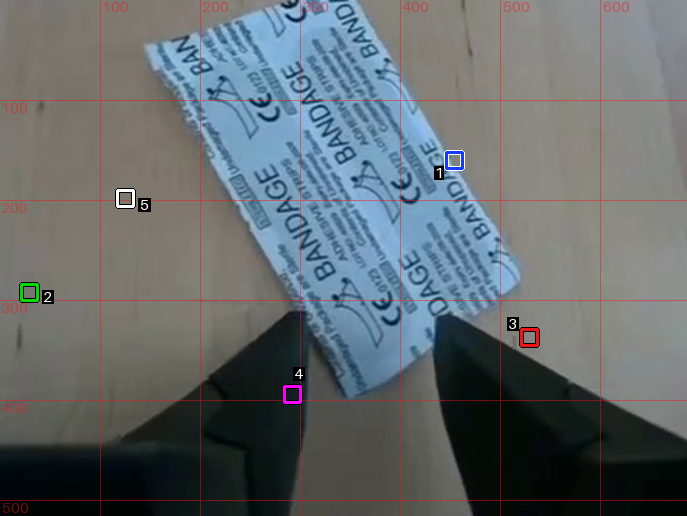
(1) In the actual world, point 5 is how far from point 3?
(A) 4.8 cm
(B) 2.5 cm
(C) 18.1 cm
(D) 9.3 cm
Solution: (D)
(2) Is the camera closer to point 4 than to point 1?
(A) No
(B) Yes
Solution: (B)
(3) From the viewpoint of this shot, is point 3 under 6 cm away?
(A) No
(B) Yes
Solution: (A)
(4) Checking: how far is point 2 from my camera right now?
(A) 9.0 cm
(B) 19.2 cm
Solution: (A)
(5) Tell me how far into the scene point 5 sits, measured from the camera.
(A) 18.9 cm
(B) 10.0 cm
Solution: (B)
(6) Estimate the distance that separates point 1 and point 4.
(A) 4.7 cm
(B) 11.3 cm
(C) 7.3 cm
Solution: (C)
